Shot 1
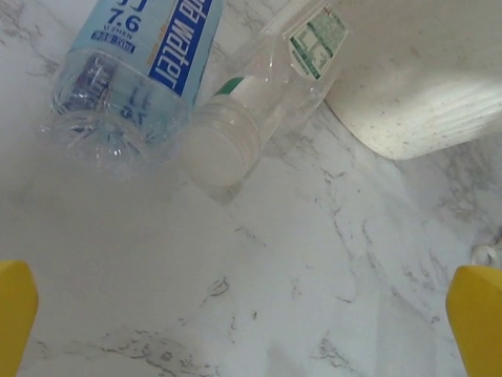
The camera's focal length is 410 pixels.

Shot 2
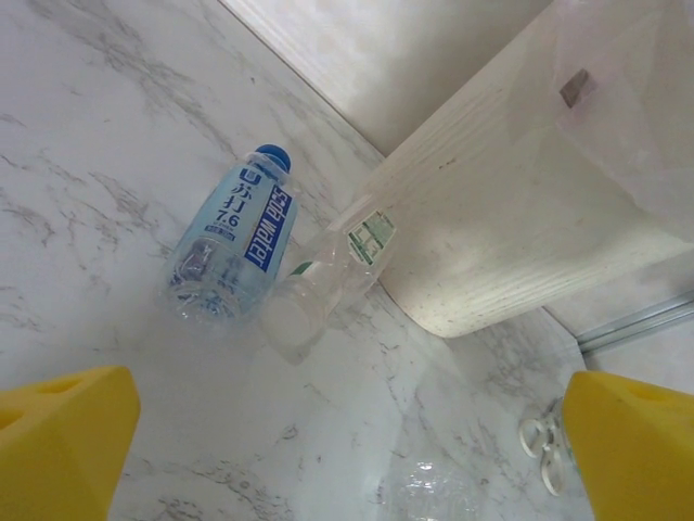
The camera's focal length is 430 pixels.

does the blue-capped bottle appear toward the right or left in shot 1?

left

